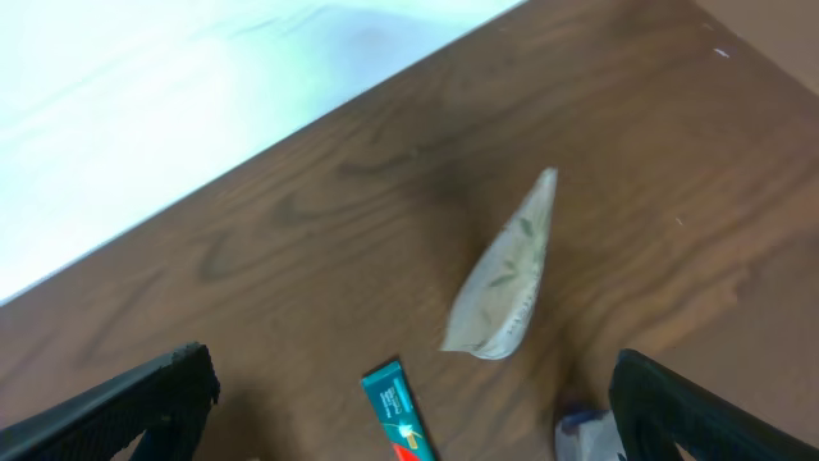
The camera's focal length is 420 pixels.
To drag the toothpaste tube seen at [399, 412] away from the blue bottle seen at [588, 439], should I pull it rightward in the picture? Answer: no
Suppose someone insists the blue bottle seen at [588, 439] is not farther from the camera than the toothpaste tube seen at [399, 412]. Are they right or wrong? Answer: right
Coming at the beige tube seen at [508, 282] from the side opposite the gripper: is that from the left or right in the image? Answer: right
Hit the blue bottle seen at [588, 439] from its right side, as seen in the image: would it move toward the picture's middle? Answer: yes
